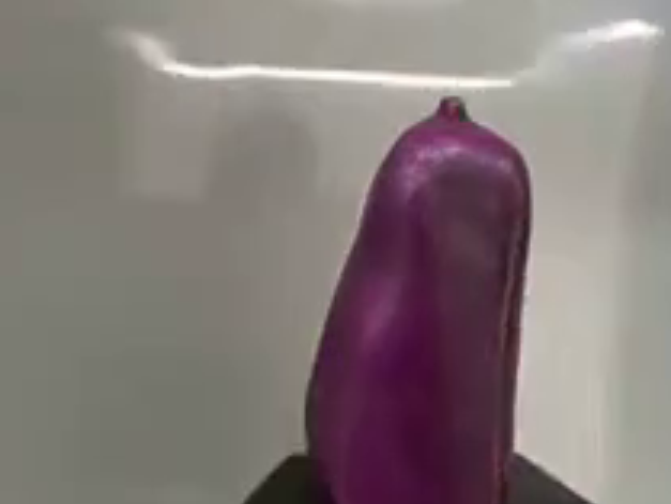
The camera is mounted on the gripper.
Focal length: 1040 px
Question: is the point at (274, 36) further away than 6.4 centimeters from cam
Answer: Yes

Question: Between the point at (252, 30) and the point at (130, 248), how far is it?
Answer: 2.9 centimeters

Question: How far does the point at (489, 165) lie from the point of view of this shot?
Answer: 8.0 centimeters

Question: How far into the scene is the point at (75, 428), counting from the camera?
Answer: 11.9 centimeters

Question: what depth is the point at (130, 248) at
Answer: 12.0 centimeters

